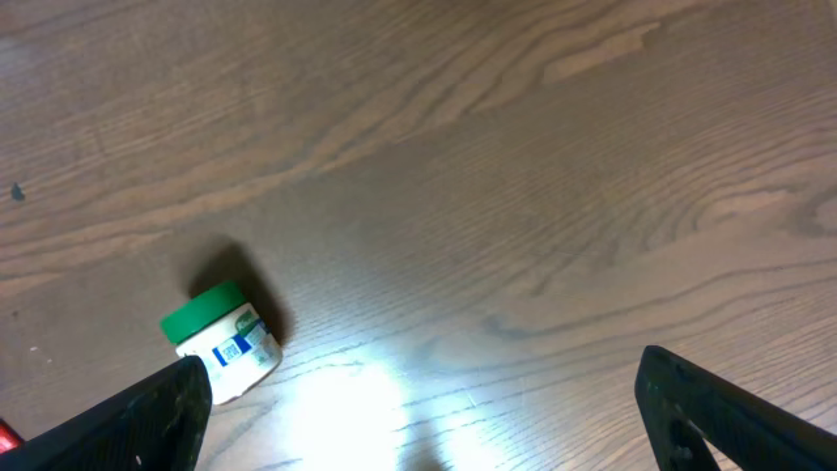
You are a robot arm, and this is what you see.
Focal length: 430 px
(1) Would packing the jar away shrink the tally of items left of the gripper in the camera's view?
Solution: yes
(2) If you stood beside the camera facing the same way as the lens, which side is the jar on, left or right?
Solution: left
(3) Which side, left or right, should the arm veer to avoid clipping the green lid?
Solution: right
